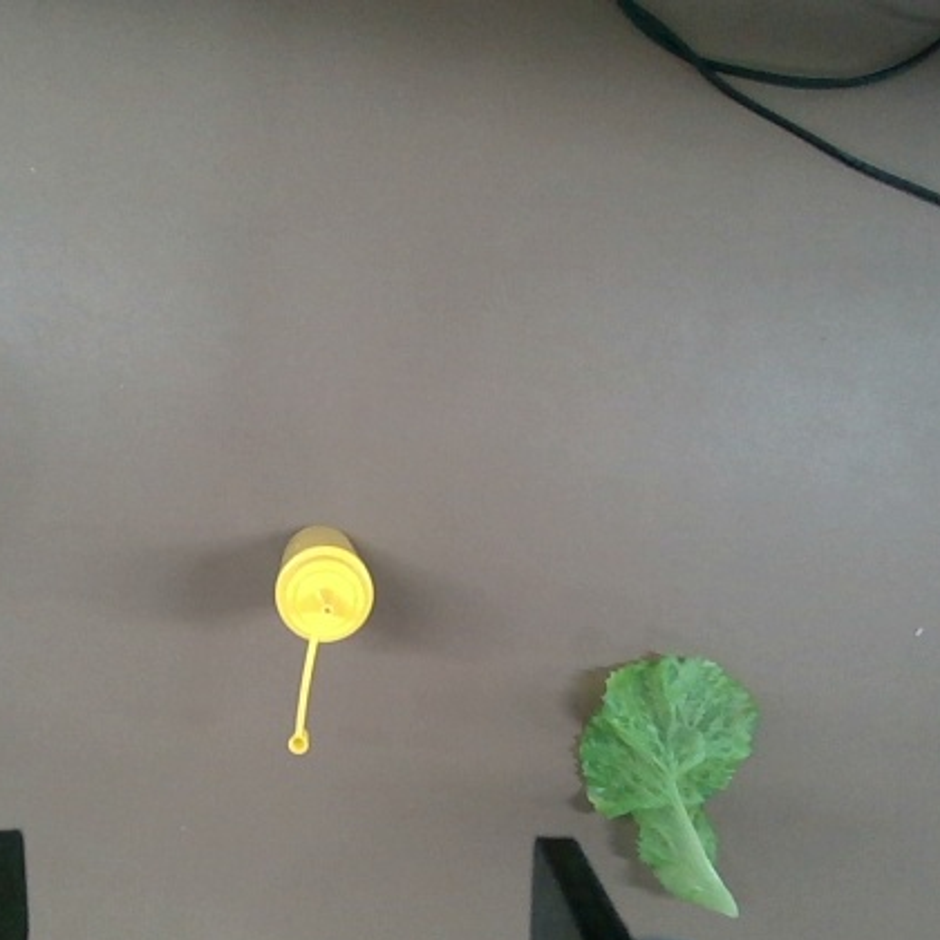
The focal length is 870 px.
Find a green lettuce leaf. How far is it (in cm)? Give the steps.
Location: (668, 737)
Edges: (652, 866), (676, 657)
Apparent size = √((676 − 652)² + (866 − 657)²) = 210 px
Actual size ≈ 13.9 cm
Distance from the camera = focal length × actual size ÷ apparent size = 870 × 13.9 ÷ 210 = 57.6 cm
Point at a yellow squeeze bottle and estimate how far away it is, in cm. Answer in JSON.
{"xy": [325, 583], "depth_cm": 41.2}
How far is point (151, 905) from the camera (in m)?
0.585
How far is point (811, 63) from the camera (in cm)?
54.0
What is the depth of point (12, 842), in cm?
14.5
